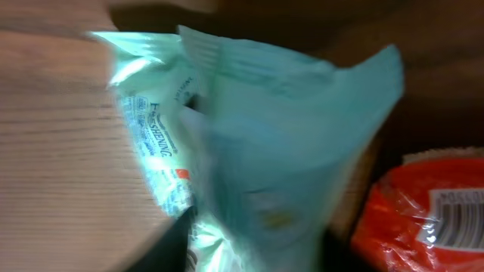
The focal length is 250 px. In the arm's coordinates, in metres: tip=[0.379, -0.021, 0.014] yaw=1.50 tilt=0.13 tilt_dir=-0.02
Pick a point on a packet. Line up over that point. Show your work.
Packet: at (296, 110)
Spot straight below the gripper: (239, 224)
Error right in the picture: about 0.020 m
Error up in the picture: about 0.040 m
Picture right, in the arm's axes = (cos(yaw), sin(yaw)) = (cos(1.50), sin(1.50)) = (0.071, 0.997)
Picture up, in the arm's axes = (-sin(yaw), cos(yaw)) = (-0.997, 0.071)
Move = error right * picture right + error up * picture up = 0.020 * (0.071, 0.997) + 0.040 * (-0.997, 0.071) = (-0.038, 0.023) m
New position = tip + move = (0.379, -0.021) + (-0.038, 0.023) = (0.341, 0.002) m
Length of the move = sqrt((-0.038)^2 + 0.023^2) = 0.044 m
Lined up before moving (within 0.02 m)? 0.044 >= 0.02, so no
